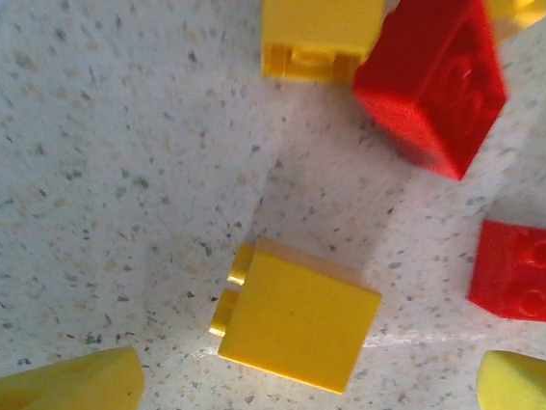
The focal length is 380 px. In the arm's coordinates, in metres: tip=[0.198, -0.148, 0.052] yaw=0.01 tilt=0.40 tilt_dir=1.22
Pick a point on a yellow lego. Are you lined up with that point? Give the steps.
Yellow lego: at (299, 316)
Spot straight below the gripper: (302, 349)
Gap right in the picture ≈ -0.002 m
Gap up in the picture ≈ 0.010 m
Picture right, in the arm's axes = (cos(yaw), sin(yaw)) = (cos(0.01), sin(0.01)) = (1.000, 0.010)
Picture up, in the arm's axes = (-sin(yaw), cos(yaw)) = (-0.010, 1.000)
Move = gap right × picture right + gap up × picture up = -0.002 × (1.000, 0.010) + 0.010 × (-0.010, 1.000) = (-0.002, 0.010) m
Goal = tip + move = (0.198, -0.148) + (-0.002, 0.010) = (0.196, -0.138) m
Distance to move = √((-0.002)² + 0.010²) = 0.010 m
Lined up (within 0.02 m)? 0.010 < 0.02, so yes
